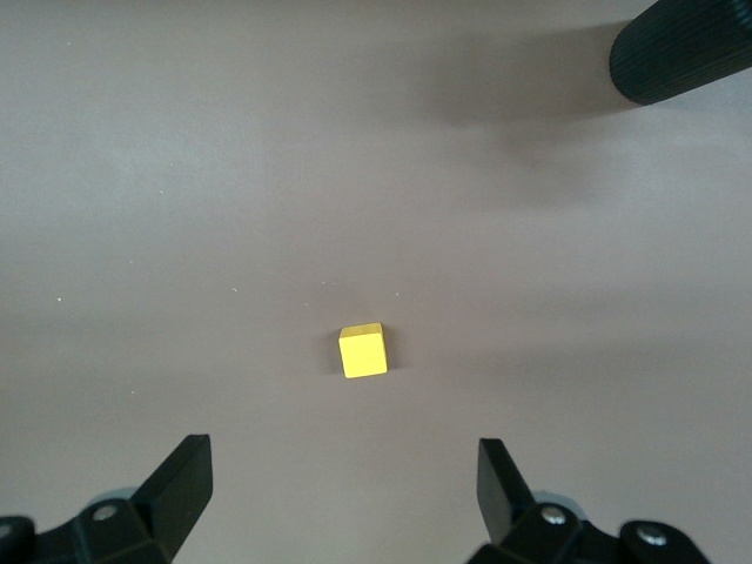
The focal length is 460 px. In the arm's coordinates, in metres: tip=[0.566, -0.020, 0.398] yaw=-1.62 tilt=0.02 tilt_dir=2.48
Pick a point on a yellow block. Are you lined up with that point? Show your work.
Yellow block: at (361, 341)
Where the gripper would land: (371, 288)
Error right in the image ~ -0.011 m
Error up in the image ~ -0.055 m
Image right, in the arm's axes = (cos(yaw), sin(yaw)) = (cos(-1.62), sin(-1.62)) = (-0.049, -0.999)
Image up, in the arm's axes = (-sin(yaw), cos(yaw)) = (0.999, -0.049)
Move = error right * image right + error up * image up = -0.011 * (-0.049, -0.999) + (-0.055) * (0.999, -0.049) = (-0.054, 0.014) m
Goal = tip + move = (0.566, -0.020) + (-0.054, 0.014) = (0.512, -0.006) m
Distance to move = sqrt((-0.054)**2 + 0.014**2) = 0.056 m
Lined up (within 0.02 m)? 0.056 >= 0.02, so no
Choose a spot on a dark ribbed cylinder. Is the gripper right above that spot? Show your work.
Dark ribbed cylinder: at (685, 44)
Where the gripper would land: (371, 288)
Error right in the image ~ 0.280 m
Error up in the image ~ 0.232 m
Image right, in the arm's axes = (cos(yaw), sin(yaw)) = (cos(-1.62), sin(-1.62)) = (-0.049, -0.999)
Image up, in the arm's axes = (-sin(yaw), cos(yaw)) = (0.999, -0.049)
Move = error right * image right + error up * image up = 0.280 * (-0.049, -0.999) + 0.232 * (0.999, -0.049) = (0.218, -0.291) m
Goal = tip + move = (0.566, -0.020) + (0.218, -0.291) = (0.784, -0.311) m
Distance to move = sqrt(0.218**2 + (-0.291)**2) = 0.364 m
Lined up (within 0.02 m)? 0.364 >= 0.02, so no
